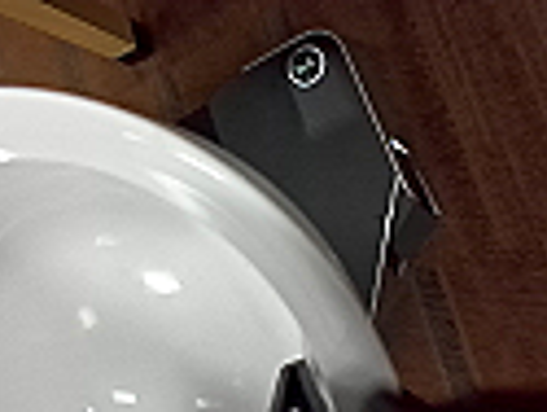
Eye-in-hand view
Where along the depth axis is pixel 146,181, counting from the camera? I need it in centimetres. 12.9cm
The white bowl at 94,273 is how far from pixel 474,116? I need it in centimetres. 72.3cm
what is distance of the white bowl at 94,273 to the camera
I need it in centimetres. 17.6cm
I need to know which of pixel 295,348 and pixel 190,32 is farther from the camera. pixel 190,32
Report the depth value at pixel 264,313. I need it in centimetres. 17.1cm
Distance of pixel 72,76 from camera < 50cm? no
